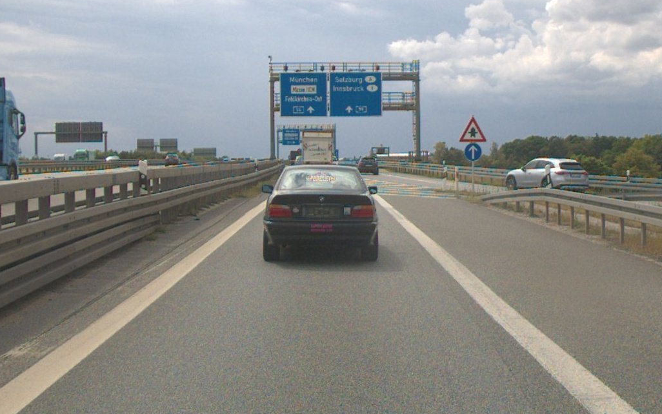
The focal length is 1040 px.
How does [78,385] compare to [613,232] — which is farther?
[613,232]

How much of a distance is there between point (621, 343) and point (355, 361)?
233 centimetres

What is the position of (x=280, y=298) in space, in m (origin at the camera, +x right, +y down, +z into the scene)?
(-0.53, 0.92, 11.07)

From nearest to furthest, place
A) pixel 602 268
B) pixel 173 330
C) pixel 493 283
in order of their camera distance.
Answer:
1. pixel 173 330
2. pixel 493 283
3. pixel 602 268

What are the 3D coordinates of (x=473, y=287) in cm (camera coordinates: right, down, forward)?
(167, 89, 1222)

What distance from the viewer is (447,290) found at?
11.8 metres

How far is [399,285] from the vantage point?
1236 cm

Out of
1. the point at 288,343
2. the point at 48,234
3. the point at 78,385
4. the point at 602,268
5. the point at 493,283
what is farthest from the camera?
the point at 602,268

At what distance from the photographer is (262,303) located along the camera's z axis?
10.7 meters

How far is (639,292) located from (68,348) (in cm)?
649

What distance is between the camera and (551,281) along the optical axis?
1277 centimetres

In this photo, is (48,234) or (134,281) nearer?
(48,234)

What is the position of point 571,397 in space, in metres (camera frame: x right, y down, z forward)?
(1.54, 1.16, 6.69)

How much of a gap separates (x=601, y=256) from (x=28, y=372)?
35.1 ft

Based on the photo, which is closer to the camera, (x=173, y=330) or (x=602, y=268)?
(x=173, y=330)

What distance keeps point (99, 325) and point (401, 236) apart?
10551mm

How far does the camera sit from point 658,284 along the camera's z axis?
1259 centimetres

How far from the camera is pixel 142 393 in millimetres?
6850

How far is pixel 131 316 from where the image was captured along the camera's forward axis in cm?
990

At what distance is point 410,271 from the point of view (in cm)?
1363

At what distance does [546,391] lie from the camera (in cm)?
681

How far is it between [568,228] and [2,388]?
1740cm

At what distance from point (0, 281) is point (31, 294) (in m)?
1.53
